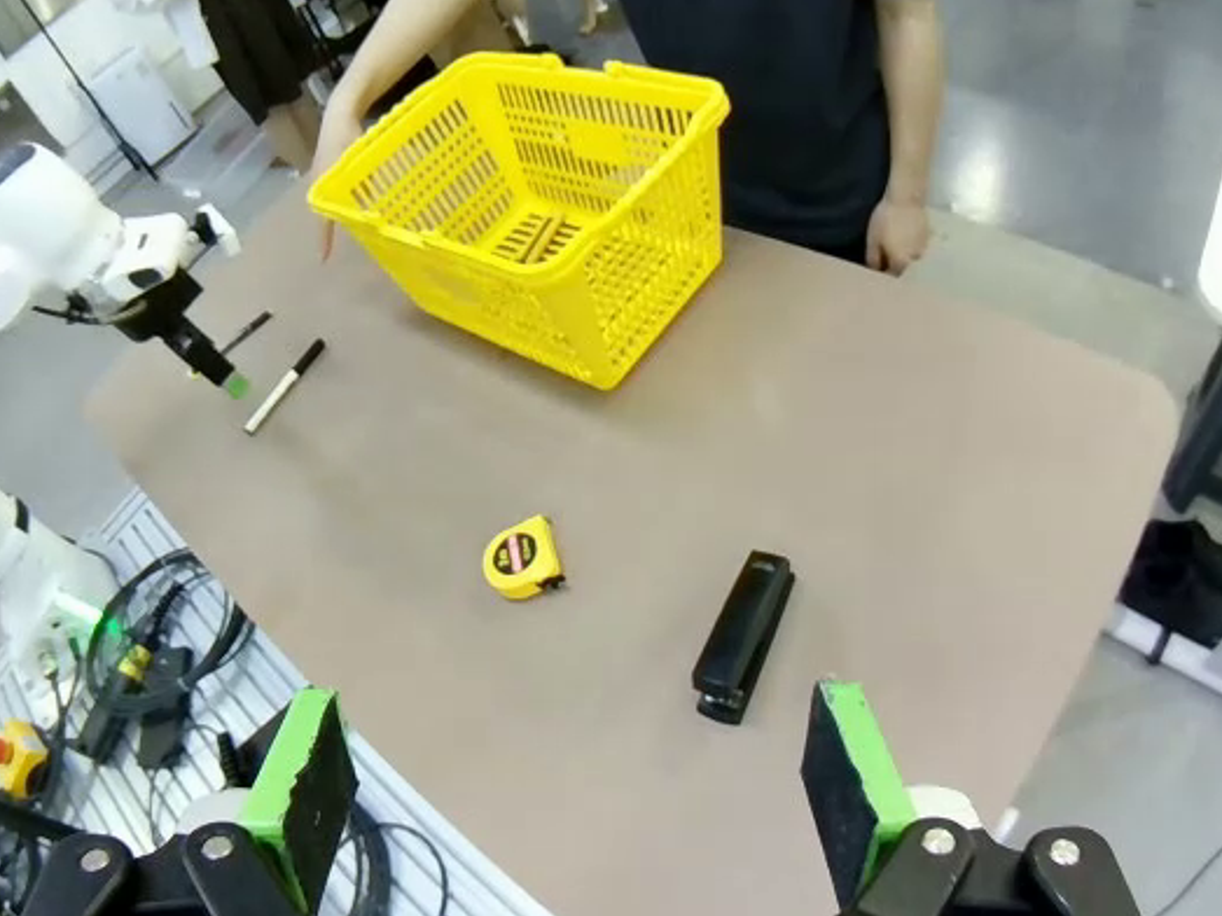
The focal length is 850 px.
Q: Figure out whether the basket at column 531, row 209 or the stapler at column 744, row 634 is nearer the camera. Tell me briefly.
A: Closer: the stapler
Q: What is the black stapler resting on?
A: It is resting on the brownish table.
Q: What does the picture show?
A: A robot gripper's view of a brownish table holding a yellow basket, a tape measure, a stapler and pens, with a person standing at the far side and another robot arm at the left.
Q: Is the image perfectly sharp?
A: No, it looks somewhat soft and smeared, though the main objects are still easy to make out.
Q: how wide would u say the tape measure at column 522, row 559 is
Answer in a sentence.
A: I'd put it at 6.3 centimetres.
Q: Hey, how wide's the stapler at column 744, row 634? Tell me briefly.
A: About 4.2 centimetres.
